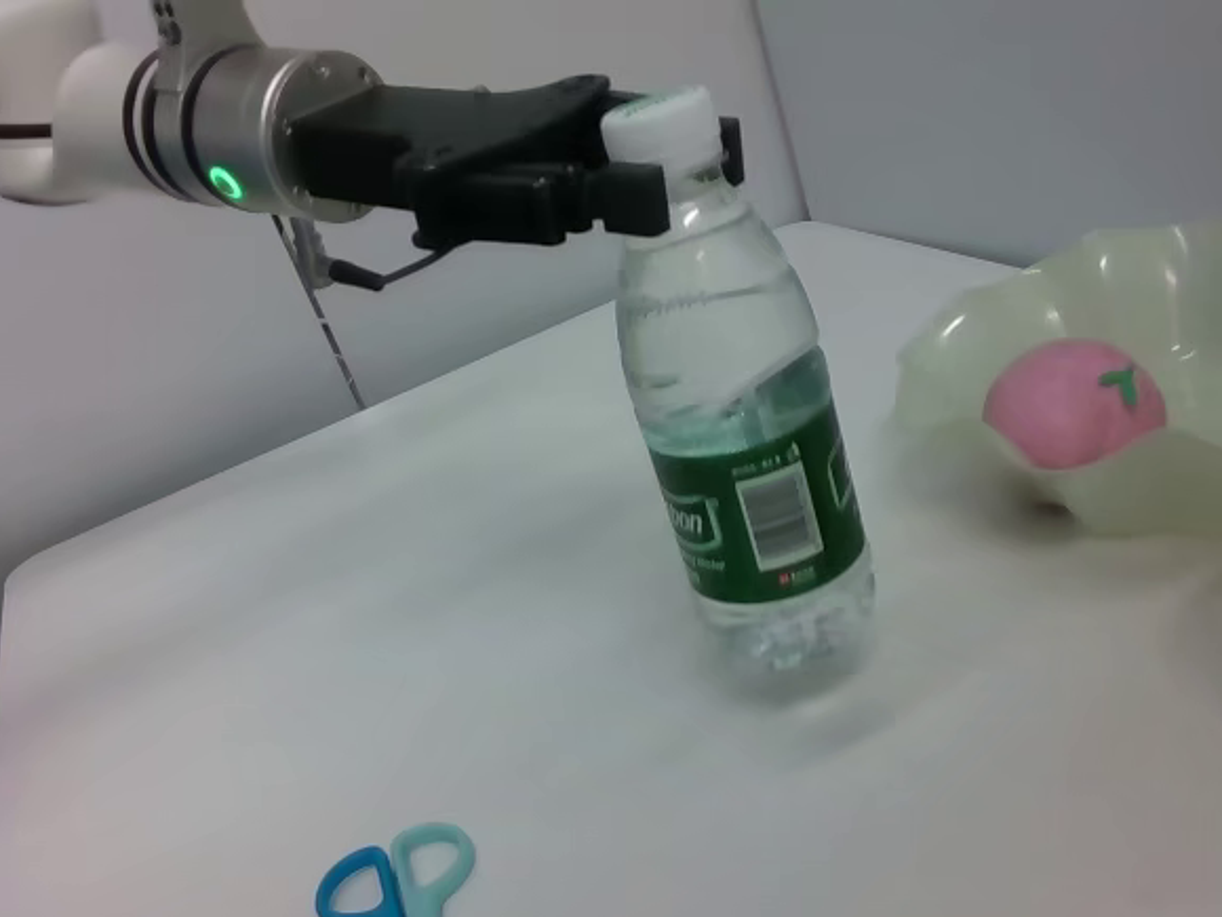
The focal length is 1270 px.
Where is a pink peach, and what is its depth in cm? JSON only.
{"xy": [1075, 401], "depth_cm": 48.0}
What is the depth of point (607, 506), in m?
0.640
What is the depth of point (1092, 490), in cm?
45.5
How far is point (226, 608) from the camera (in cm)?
67.0
